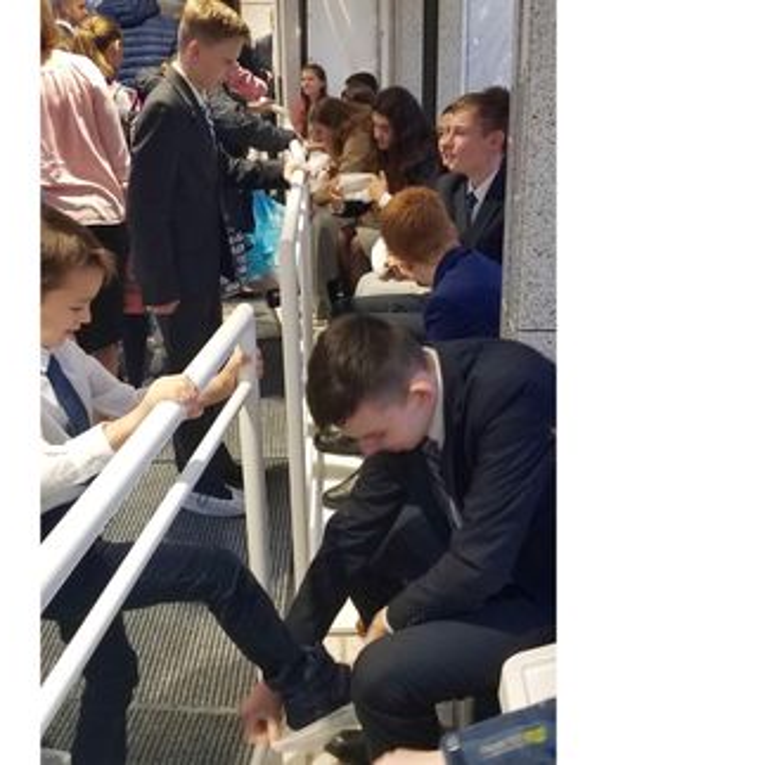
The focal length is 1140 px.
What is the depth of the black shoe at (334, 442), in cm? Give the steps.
Opposite edges: (313, 440), (357, 446)
Actual span across the line of sight ≈ 12.3 cm
Span in pixels = √((357 − 313)² + (446 − 440)²) = 44 px
Distance = focal length × actual span / span in pixels = 1140 × 12.3 / 44 = 318.7 cm
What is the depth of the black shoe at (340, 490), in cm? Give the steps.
Opposite edges: (323, 505), (358, 476)
Actual span across the line of sight ≈ 12.4 cm
Span in pixels = √((358 − 323)² + (505 − 476)²) = 45 px
Distance = focal length × actual span / span in pixels = 1140 × 12.4 / 45 = 314.1 cm
